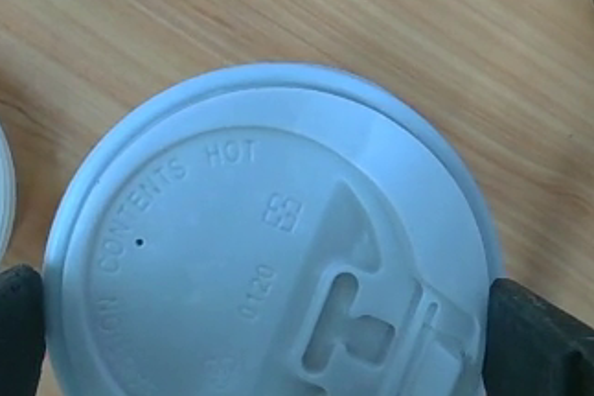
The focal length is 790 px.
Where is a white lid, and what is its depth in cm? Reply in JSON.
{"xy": [274, 247], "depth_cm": 13.6}
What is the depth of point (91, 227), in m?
0.14
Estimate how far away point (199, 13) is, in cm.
24.5
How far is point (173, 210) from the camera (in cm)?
13.6
